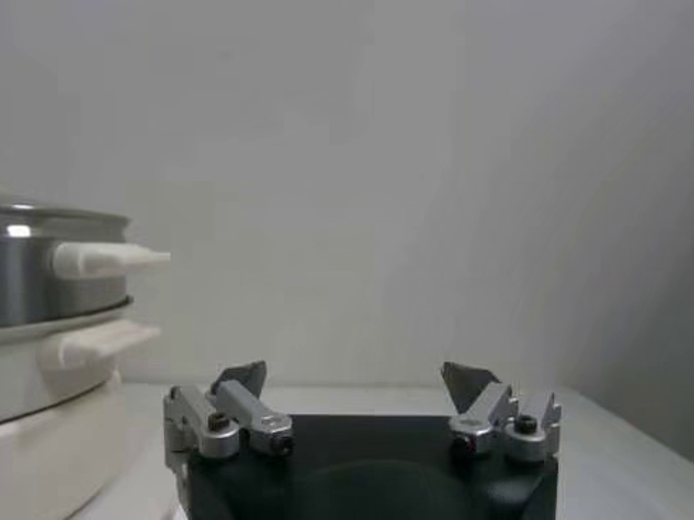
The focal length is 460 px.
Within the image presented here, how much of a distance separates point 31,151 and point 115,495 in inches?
20.37

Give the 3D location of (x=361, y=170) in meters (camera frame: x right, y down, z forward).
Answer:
(0.019, -0.122, 0.634)

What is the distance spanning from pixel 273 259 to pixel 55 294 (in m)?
0.361

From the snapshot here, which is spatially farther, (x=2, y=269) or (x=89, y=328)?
(x=89, y=328)

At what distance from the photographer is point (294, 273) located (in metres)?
0.645

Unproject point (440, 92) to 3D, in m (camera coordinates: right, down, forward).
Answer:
(0.125, -0.225, 0.626)

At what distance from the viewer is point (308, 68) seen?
0.629 m

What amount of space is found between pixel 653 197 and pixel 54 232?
69.2 cm

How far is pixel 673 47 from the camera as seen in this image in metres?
0.614

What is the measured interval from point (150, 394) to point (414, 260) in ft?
1.302

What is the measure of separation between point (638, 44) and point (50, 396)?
29.82 inches

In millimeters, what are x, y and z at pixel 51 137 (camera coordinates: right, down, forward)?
(-421, -174, 644)

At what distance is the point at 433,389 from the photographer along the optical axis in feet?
2.103

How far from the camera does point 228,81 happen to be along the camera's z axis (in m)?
0.634

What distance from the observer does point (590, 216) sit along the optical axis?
0.632 metres

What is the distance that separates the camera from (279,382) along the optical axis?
65.1 cm

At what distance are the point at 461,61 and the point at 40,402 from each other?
60.1cm

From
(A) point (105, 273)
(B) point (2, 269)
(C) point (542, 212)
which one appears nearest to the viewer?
(B) point (2, 269)

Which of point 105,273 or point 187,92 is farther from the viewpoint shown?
point 187,92

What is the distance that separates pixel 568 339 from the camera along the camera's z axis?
64.3 centimetres

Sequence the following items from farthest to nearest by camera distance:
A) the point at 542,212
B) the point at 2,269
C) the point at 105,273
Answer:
the point at 542,212, the point at 105,273, the point at 2,269

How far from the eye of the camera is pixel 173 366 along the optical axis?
653 mm

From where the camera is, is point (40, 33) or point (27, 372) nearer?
point (27, 372)
